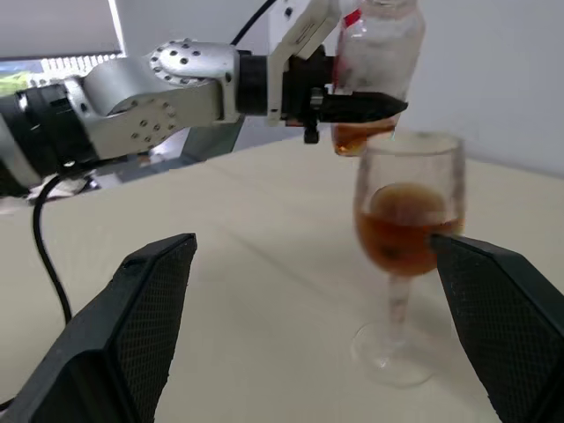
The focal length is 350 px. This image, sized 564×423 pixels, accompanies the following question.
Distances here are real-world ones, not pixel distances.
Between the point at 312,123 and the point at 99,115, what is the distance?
160 millimetres

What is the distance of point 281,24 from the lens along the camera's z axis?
0.238 metres

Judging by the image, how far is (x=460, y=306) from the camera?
87 millimetres

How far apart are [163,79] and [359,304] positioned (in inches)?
10.47

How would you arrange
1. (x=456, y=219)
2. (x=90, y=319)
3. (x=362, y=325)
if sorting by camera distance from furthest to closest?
(x=362, y=325)
(x=456, y=219)
(x=90, y=319)

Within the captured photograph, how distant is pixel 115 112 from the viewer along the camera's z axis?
23.8cm

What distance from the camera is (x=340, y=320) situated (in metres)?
0.327

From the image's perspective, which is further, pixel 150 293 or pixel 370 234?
pixel 370 234

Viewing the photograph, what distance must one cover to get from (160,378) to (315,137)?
248 millimetres

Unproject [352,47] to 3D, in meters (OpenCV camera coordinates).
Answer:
(0.056, -0.121, 0.254)

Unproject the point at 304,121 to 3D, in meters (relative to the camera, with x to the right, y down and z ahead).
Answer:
(0.022, -0.075, 0.287)

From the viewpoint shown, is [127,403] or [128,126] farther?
[128,126]

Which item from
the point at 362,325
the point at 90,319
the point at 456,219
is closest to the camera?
the point at 90,319

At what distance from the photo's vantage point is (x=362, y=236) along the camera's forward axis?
0.241 meters

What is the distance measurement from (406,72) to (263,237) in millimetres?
278

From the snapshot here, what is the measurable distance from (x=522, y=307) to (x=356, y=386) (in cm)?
23.1

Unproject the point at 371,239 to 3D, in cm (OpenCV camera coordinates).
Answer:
(6.3, 1.8, 23.4)

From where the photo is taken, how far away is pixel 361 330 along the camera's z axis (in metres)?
0.313

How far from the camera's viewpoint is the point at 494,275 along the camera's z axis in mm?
74

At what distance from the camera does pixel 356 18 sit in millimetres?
246

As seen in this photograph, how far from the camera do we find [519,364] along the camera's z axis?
0.216ft
